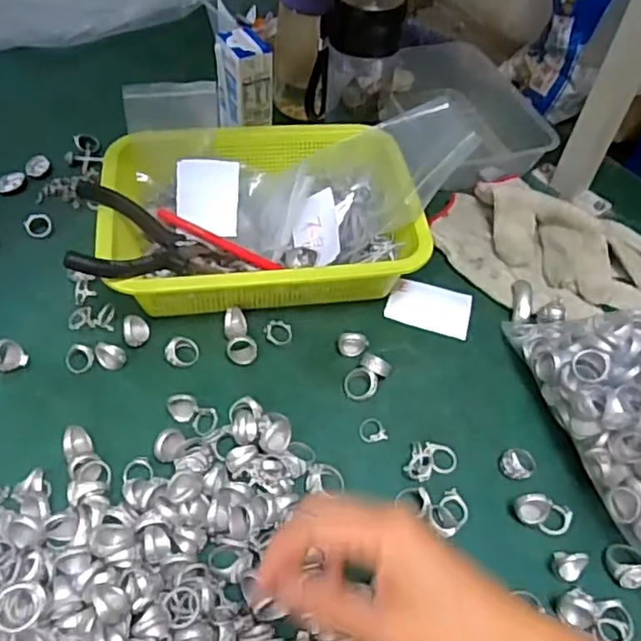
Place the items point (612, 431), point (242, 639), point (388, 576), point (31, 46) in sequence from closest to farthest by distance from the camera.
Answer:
1. point (388, 576)
2. point (242, 639)
3. point (612, 431)
4. point (31, 46)

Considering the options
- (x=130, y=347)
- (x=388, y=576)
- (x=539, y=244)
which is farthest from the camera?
(x=539, y=244)

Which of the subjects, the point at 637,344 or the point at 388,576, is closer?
the point at 388,576

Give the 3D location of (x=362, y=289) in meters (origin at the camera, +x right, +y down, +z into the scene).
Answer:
(0.036, -0.027, 0.541)

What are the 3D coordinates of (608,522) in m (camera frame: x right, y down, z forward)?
(0.200, 0.141, 0.438)

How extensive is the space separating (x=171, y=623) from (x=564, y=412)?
309 mm

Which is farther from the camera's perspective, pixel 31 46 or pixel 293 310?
pixel 31 46

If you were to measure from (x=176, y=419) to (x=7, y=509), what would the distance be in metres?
0.126

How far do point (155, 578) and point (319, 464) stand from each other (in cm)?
13.3

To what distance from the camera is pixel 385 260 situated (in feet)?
1.744

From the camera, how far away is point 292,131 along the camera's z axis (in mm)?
606

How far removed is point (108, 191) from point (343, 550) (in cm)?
36.6

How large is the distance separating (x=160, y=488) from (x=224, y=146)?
0.326 meters

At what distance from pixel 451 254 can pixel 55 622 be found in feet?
1.435

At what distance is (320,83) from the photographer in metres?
0.639

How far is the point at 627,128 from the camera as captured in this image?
6.348ft

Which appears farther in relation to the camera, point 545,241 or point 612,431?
point 545,241

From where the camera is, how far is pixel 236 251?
540 millimetres

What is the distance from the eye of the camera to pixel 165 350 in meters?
0.510

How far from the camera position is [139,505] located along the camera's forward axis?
0.422m

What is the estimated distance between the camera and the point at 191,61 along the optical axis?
33.94 inches

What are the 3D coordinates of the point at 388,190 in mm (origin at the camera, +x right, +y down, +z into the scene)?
(63, -122, 587)

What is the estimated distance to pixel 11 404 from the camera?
1.570 ft
